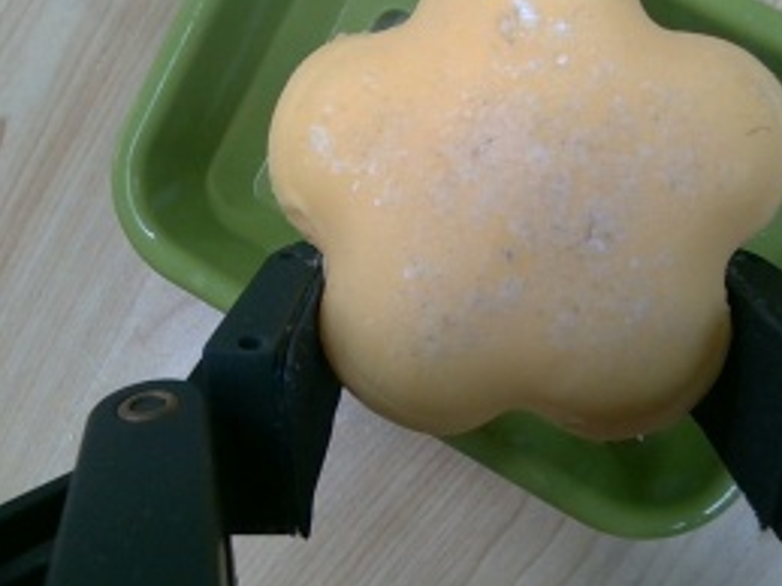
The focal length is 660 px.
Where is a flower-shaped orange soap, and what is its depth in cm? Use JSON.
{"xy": [535, 146], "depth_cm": 7.2}
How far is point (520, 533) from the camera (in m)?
0.152
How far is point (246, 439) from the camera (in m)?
0.074
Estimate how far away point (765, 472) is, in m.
0.078
